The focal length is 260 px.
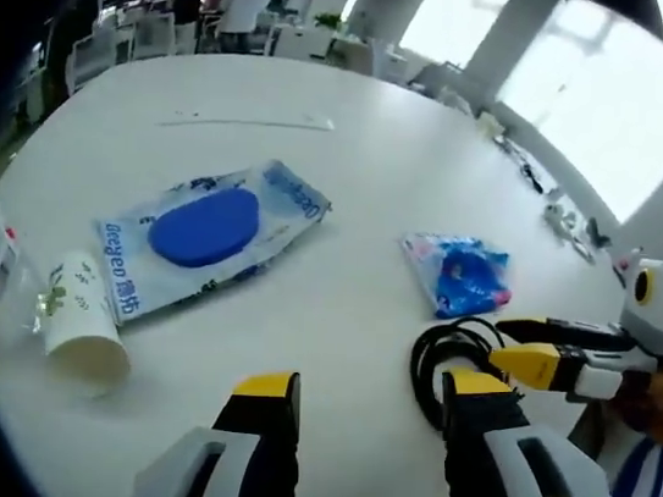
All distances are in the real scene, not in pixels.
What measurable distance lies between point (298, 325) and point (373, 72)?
1283 millimetres

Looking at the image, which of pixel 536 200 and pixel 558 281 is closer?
pixel 558 281

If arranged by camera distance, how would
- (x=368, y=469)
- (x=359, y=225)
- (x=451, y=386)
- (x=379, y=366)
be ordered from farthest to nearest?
(x=359, y=225)
(x=379, y=366)
(x=368, y=469)
(x=451, y=386)

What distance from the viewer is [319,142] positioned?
371 mm

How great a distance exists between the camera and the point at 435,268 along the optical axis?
0.750 feet

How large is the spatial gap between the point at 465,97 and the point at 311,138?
212.3 centimetres

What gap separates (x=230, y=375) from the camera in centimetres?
15.1

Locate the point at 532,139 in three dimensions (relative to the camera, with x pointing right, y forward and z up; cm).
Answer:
(172.0, 161.7, 100.4)

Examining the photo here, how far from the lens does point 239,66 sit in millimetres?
564

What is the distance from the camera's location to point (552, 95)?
4.392 ft

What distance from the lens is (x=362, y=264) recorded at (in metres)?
0.244

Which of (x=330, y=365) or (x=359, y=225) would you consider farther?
(x=359, y=225)

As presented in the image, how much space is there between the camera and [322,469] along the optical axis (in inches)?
4.88

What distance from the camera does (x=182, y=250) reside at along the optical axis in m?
0.185

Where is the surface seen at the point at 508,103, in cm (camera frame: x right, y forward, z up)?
(165.3, 179.0, 146.6)

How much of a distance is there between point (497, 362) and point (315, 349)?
12.9 centimetres

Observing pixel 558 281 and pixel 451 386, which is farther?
pixel 558 281

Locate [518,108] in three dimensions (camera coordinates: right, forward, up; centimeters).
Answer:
(169.9, 170.7, 138.2)

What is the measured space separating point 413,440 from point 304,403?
88 millimetres

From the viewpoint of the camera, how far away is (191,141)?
294 millimetres

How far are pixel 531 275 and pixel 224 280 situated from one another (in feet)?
1.448

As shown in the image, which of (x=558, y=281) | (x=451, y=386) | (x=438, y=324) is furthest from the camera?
(x=558, y=281)

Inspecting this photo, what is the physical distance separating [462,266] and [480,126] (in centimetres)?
110.0
